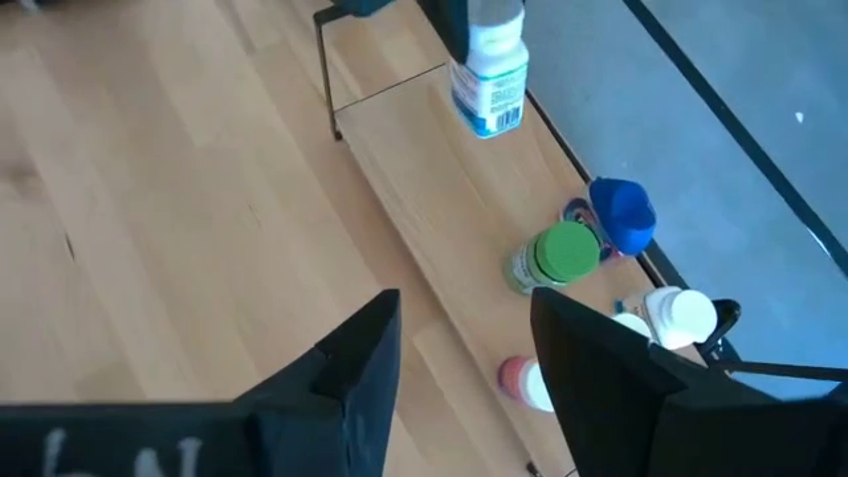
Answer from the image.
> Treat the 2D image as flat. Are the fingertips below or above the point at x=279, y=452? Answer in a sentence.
The fingertips appear above the point at x=279, y=452 in the 2D image.
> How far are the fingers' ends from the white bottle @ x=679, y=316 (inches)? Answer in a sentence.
The distance from the fingertips to the white bottle @ x=679, y=316 is 11.8 inches.
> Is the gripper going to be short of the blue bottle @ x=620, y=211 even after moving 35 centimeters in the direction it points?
No
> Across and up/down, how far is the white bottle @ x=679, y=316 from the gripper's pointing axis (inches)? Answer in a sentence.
In the gripper's frame, pointing the fingers straight at the white bottle @ x=679, y=316 calls for a shift of 7.5 inches right and 4.8 inches down.
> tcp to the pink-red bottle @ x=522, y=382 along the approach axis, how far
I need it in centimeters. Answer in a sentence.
The pink-red bottle @ x=522, y=382 lies ahead of the gripper tips, along the gripper axis, by 17.9 centimeters.
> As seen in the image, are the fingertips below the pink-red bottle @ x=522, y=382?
No.
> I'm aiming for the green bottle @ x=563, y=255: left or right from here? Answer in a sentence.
With the gripper as reference, the green bottle @ x=563, y=255 sits to the right.
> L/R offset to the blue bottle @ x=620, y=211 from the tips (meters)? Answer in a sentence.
The left/right gap between the gripper fingers and the blue bottle @ x=620, y=211 measures 0.151 meters right.
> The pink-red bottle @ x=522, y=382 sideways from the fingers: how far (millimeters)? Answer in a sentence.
The off-center distance of the pink-red bottle @ x=522, y=382 from the gripper centerline is 68 millimeters right.
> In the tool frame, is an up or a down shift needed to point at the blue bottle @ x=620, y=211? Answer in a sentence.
To aim directly at the blue bottle @ x=620, y=211, the end effector must shift, in its own frame, down.
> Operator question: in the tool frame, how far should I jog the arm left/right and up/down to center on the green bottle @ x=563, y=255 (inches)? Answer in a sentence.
In the end effector's frame, pointing the fingers straight at the green bottle @ x=563, y=255 calls for a shift of 3.8 inches right and 2.9 inches down.
